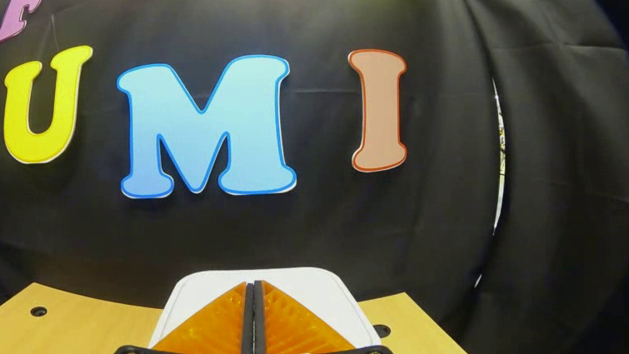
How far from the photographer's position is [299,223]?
0.56m

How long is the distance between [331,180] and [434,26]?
56.4cm

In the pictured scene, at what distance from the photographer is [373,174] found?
587mm

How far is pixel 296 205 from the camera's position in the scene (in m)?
0.54

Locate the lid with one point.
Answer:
(331, 296)

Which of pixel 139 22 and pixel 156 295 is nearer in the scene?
pixel 139 22

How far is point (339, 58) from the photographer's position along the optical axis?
516mm

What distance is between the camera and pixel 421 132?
0.61 metres

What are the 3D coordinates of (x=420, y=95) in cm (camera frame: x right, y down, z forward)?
(26.8, -21.7, 58.9)

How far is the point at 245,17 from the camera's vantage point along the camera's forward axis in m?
0.46

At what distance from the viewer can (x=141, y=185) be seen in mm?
440

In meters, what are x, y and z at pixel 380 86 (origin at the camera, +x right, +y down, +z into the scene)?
(0.154, -0.221, 0.547)

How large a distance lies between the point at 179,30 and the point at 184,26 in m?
0.01

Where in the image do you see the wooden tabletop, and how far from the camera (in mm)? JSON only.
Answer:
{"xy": [67, 338], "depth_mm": 285}

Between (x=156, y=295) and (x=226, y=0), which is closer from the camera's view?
(x=226, y=0)

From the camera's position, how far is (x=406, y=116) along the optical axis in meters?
0.59

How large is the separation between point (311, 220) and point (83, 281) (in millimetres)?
619

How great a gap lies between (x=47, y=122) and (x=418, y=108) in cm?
86.9
